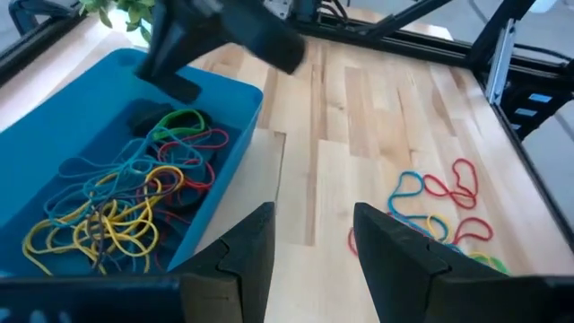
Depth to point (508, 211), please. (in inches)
14.6 inches
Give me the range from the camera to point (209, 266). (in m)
0.060 meters
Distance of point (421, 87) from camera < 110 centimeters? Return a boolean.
True
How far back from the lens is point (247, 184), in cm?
33.1 centimeters
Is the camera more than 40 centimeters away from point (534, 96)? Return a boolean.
True
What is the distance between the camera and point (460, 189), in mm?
380 millimeters
